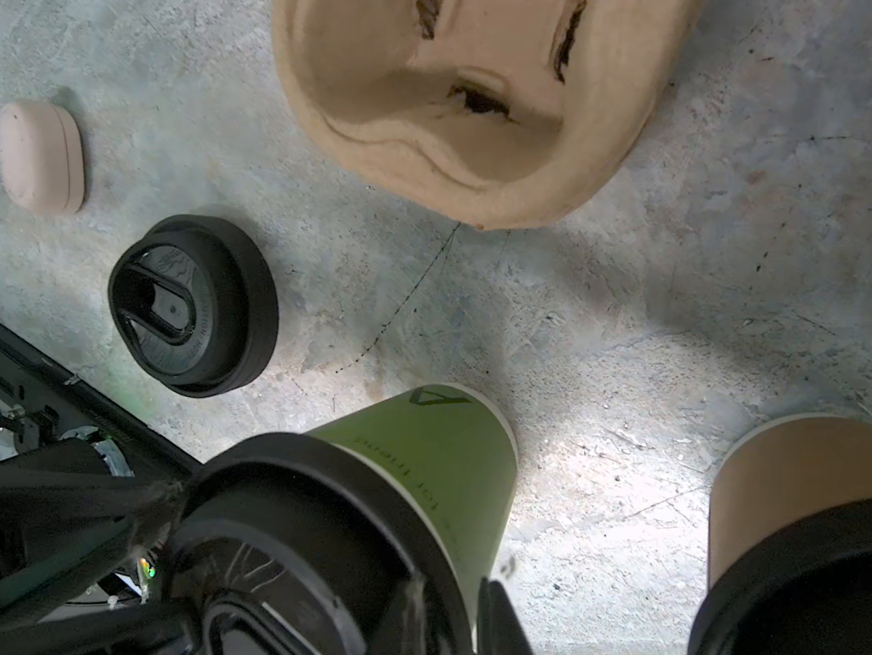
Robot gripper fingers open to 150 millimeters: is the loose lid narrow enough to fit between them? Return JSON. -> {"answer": true}
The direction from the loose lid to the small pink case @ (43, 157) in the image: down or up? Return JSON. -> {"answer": "up"}
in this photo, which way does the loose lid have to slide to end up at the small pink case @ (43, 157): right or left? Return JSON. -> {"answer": "left"}
